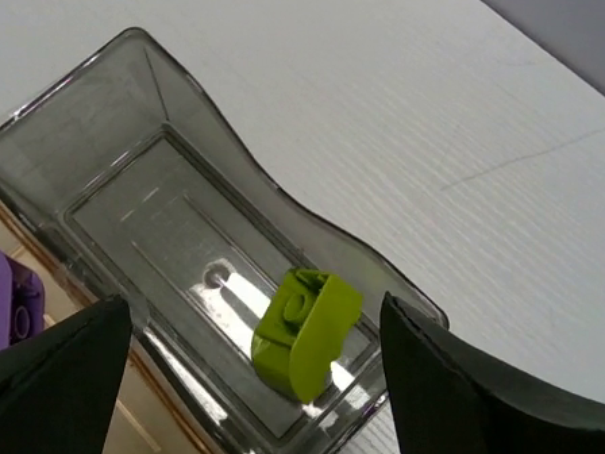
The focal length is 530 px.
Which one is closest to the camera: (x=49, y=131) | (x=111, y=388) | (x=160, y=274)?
(x=111, y=388)

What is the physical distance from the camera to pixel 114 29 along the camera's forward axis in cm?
27.5

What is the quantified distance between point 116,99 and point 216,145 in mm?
45

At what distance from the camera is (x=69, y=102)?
197 millimetres

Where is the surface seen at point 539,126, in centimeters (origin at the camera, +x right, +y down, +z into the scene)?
(11.8, -5.0, 27.0)

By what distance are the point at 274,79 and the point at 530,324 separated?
0.169 meters

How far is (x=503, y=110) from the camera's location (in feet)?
0.893

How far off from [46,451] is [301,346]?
4.44 inches

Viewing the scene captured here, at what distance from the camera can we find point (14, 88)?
0.857 feet

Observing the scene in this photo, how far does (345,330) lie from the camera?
0.204 meters

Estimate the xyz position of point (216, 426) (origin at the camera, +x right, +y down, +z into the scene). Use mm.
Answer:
(-27, 62, 160)

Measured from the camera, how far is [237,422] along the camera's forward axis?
217 millimetres

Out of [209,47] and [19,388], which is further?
[209,47]

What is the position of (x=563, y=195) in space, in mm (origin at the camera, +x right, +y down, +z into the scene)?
(125, -15, 260)

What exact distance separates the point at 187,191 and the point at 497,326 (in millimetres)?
154

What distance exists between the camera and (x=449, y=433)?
0.092 metres

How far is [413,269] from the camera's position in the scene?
9.60 inches

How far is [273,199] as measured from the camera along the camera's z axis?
21.6cm

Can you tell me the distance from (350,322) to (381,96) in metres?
0.123

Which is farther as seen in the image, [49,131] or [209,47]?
[209,47]

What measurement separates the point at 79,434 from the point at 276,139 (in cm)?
17.8

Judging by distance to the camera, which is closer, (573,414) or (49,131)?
(573,414)

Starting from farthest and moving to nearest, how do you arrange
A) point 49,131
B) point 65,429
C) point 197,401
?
point 49,131 → point 197,401 → point 65,429
